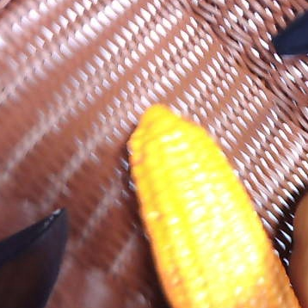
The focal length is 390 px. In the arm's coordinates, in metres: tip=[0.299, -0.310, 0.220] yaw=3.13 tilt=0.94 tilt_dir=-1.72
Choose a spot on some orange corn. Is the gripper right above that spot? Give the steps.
Orange corn: at (208, 244)
Going straight down, the gripper lands at: (191, 243)
Gap right in the picture ~ 0.007 m
Gap up in the picture ~ 0.000 m
Picture right, in the arm's axes = (cos(yaw), sin(yaw)) = (cos(3.13), sin(3.13)) = (-1.000, 0.012)
Picture up, in the arm's axes = (-sin(yaw), cos(yaw)) = (-0.012, -1.000)
Move = gap right * picture right + gap up * picture up = 0.007 * (-1.000, 0.012) + 0.000 * (-0.012, -1.000) = (-0.007, 0.000) m
Target = tip + move = (0.299, -0.310) + (-0.007, 0.000) = (0.292, -0.310) m
Distance to move = sqrt((-0.007)**2 + 0.000**2) = 0.007 m
Lined up (within 0.02 m)? 0.007 < 0.02, so yes
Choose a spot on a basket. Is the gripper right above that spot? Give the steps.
Basket: at (91, 65)
Going straight down, the gripper lands at: (191, 243)
Gap right in the picture ~ -0.051 m
Gap up in the picture ~ 0.090 m
Picture right, in the arm's axes = (cos(yaw), sin(yaw)) = (cos(3.13), sin(3.13)) = (-1.000, 0.012)
Picture up, in the arm's axes = (-sin(yaw), cos(yaw)) = (-0.012, -1.000)
Move = gap right * picture right + gap up * picture up = -0.051 * (-1.000, 0.012) + 0.090 * (-0.012, -1.000) = (0.050, -0.091) m
Target = tip + move = (0.299, -0.310) + (0.050, -0.091) = (0.349, -0.401) m
Distance to move = sqrt(0.050**2 + (-0.091)**2) = 0.104 m
Lined up (within 0.02 m)? 0.104 >= 0.02, so no
